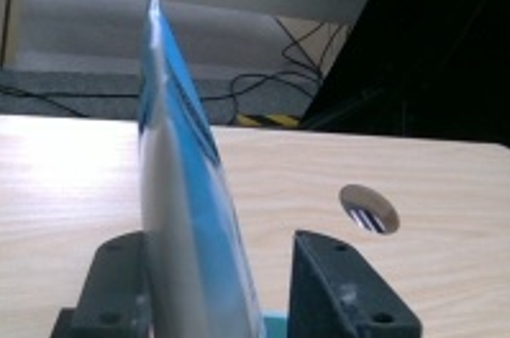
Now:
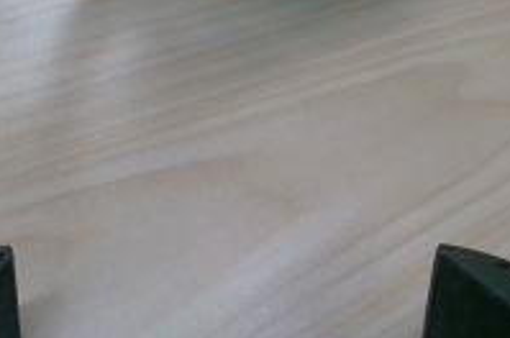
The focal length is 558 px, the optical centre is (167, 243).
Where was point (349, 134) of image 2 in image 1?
out of view
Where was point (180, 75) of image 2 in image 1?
out of view
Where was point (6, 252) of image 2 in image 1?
on the gripper
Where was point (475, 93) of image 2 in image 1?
out of view
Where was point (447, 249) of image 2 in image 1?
on the gripper
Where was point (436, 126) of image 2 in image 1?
out of view
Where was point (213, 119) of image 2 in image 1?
out of view
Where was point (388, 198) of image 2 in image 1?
out of view
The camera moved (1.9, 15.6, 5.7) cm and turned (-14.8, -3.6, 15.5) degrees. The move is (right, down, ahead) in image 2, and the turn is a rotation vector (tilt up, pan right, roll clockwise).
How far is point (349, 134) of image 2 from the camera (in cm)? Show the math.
In image 1: out of view, so can't triangulate
Depth by eye ≈ 14.1 cm
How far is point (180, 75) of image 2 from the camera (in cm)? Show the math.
In image 1: out of view, so can't triangulate
Depth by eye ≈ 14.5 cm
